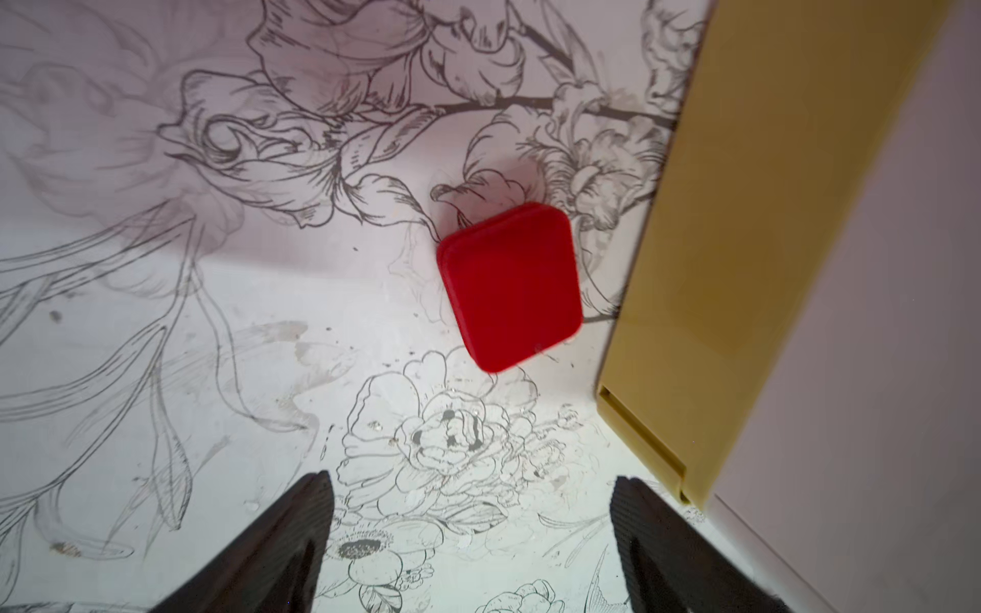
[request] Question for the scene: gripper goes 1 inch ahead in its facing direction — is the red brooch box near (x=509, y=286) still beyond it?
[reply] Yes
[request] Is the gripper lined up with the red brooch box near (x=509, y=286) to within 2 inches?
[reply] Yes
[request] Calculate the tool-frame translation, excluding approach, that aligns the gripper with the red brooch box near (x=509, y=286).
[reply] Right 0.5 inches and up 1.2 inches
